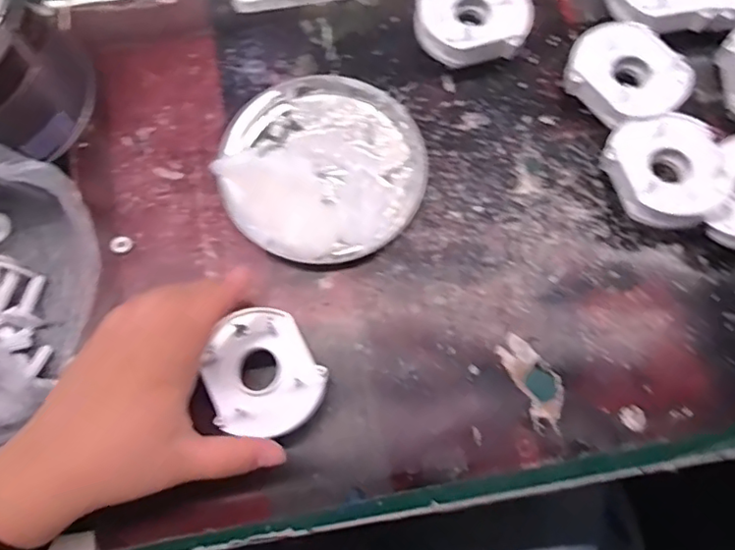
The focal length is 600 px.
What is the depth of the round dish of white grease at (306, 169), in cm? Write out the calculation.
Edges: (210, 169), (428, 169)
Physical span ≈ 14.1 cm
Span in pixels = 428 - 210 = 218 px
Distance = focal length * physical span / span in pixels = 600 * 14.1 / 218 = 38.8 cm
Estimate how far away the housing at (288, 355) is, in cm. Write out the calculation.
Edges: (264, 306), (264, 438)
Physical span ≈ 7.4 cm
Span in pixels = 438 - 306 = 132 px
Distance = focal length * physical span / span in pixels = 600 * 7.4 / 132 = 33.6 cm
